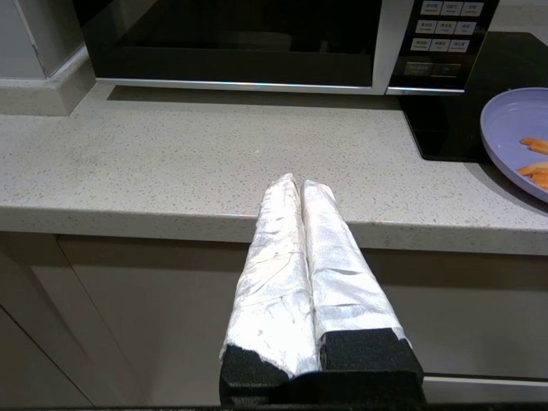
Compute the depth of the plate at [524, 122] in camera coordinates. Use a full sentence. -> Looking through the camera, the plate at [524, 122] is about 44 cm away.
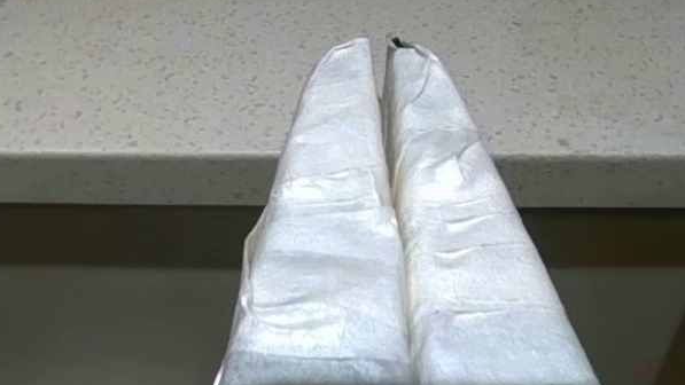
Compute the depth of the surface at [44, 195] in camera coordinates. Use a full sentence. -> Looking through the camera, the surface at [44, 195] is about 35 cm away.
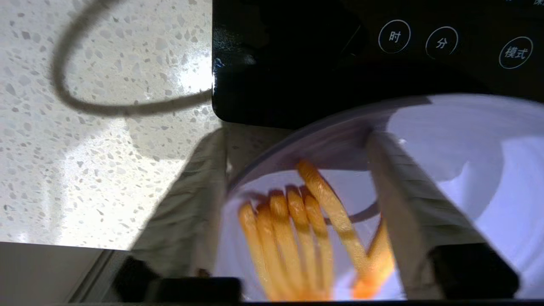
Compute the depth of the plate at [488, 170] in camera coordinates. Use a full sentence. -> Looking through the camera, the plate at [488, 170] is about 13 cm away.
